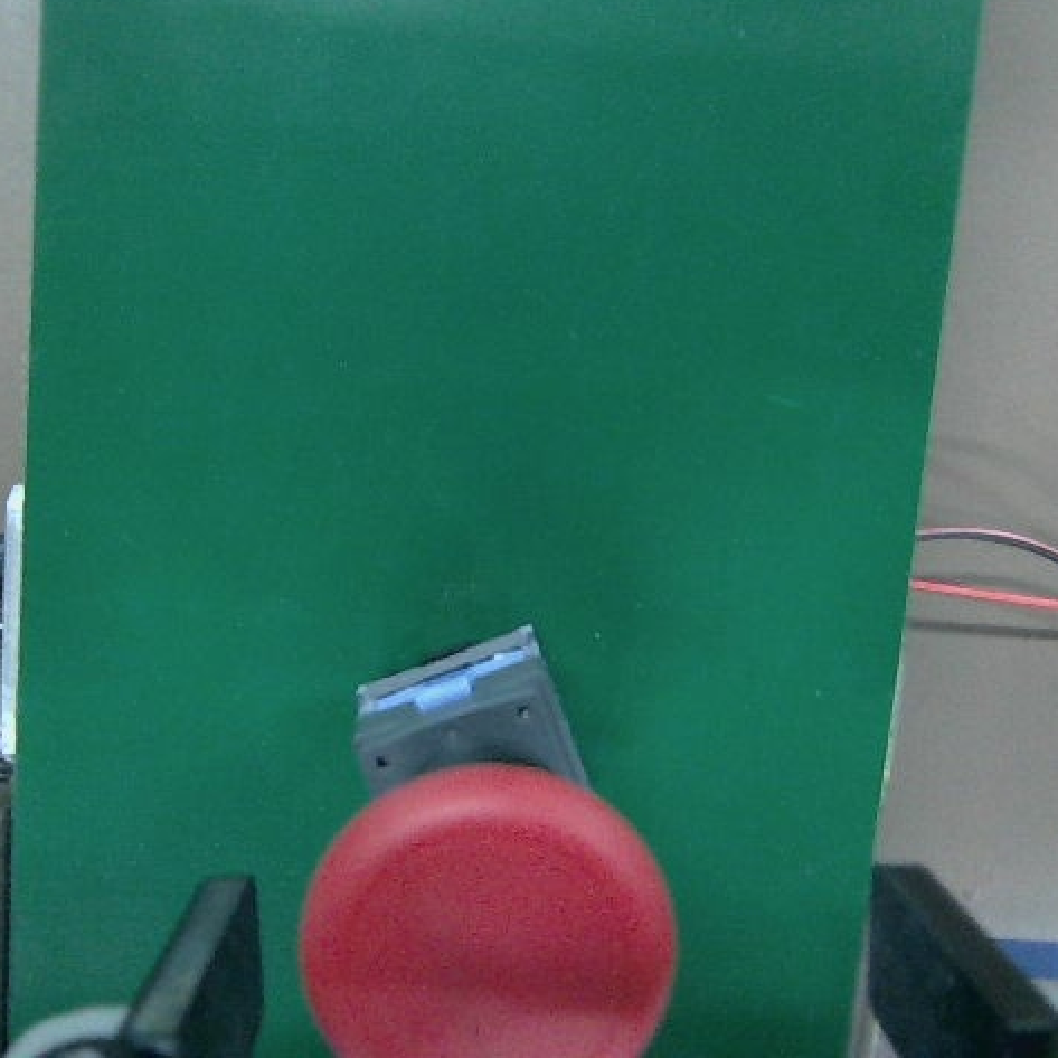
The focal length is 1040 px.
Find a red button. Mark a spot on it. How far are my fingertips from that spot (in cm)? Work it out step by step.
Where the fingertips would meet: pixel (557, 895), depth ~ 16.0 cm
Red button: pixel (488, 918), depth ~ 13.9 cm
Forward = object depth - fingertip depth = 13.9 - 16.0 = -2.1 cm
Right of the fingertips ~ -1.1 cm
Down from the fingertips ~ -0.5 cm
Distance = sqrt(forward**2 + right**2 + down**2) = sqrt((-2.1)**2 + (-1.1)**2 + (-0.5)**2) = 2.4 cm
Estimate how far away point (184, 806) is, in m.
0.178
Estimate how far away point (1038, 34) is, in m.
0.232
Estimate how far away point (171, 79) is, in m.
0.164
